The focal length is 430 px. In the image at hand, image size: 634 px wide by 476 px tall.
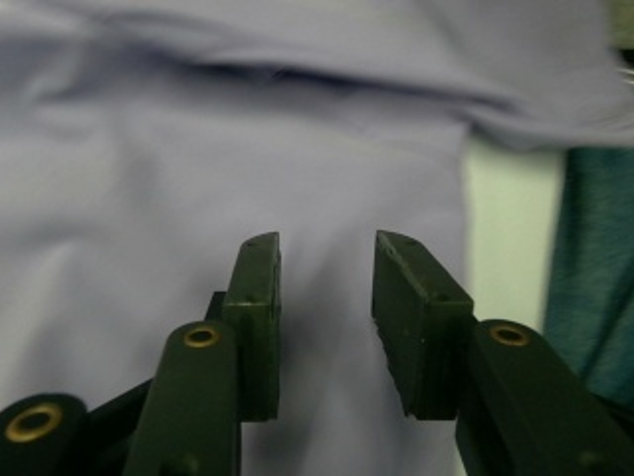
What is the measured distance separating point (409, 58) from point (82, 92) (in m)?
0.101

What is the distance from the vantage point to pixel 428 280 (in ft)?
0.252

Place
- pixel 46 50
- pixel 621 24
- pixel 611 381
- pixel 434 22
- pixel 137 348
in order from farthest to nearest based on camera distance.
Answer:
pixel 621 24 > pixel 611 381 > pixel 434 22 > pixel 46 50 > pixel 137 348

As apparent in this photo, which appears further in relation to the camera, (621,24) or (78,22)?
(621,24)

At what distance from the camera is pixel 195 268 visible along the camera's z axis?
0.103m

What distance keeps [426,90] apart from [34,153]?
11.6 cm

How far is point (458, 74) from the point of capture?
135 mm

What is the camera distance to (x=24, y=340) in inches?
3.54

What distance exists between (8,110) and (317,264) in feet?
0.321

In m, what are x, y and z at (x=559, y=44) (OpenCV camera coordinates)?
(0.087, -0.070, 0.159)

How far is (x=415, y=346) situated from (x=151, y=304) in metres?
0.060

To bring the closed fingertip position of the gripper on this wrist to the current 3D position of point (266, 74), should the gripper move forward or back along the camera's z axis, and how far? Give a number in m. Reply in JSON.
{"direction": "forward", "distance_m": 0.028}

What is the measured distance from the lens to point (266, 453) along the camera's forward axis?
0.092m

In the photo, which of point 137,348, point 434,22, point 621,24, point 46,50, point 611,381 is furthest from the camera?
point 621,24

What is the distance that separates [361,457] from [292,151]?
0.083 meters

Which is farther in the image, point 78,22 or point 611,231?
point 611,231

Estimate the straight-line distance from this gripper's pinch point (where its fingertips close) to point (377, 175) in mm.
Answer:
29

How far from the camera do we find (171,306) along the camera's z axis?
9.8 centimetres

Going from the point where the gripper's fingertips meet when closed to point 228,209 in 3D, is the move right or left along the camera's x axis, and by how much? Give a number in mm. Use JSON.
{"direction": "left", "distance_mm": 27}

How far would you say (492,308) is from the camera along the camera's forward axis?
0.128 m

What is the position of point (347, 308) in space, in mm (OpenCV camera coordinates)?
(7, 17, 102)

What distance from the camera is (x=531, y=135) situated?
12.9cm

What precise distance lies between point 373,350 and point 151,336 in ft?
0.166

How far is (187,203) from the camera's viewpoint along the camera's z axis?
0.113 m

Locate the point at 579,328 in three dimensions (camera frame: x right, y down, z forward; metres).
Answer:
(0.117, 0.040, 0.198)

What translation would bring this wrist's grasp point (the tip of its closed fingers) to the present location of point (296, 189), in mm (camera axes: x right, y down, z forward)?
(-9, -21, 7)
